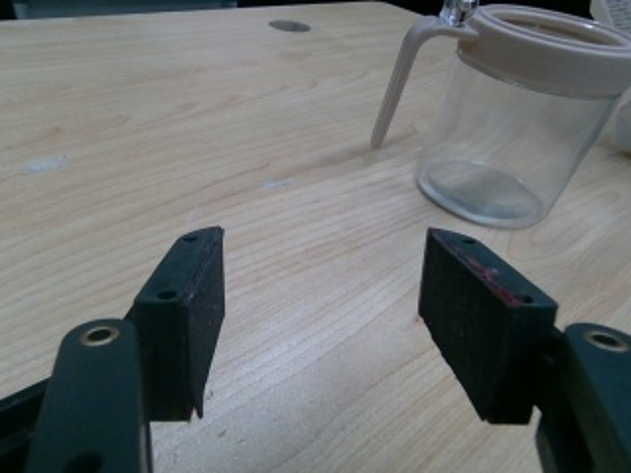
**Does the camera see the jar at (519, 119) from a shorter distance than point (213, 77)? True or false?**
True.

**Is the distance from the camera to point (403, 280) greater than the distance to point (66, 67)? True or false?**
False.

**What distance separates the jar at (519, 119) from point (403, 280) (centimetres)? A rough figure will do.**
9 cm.

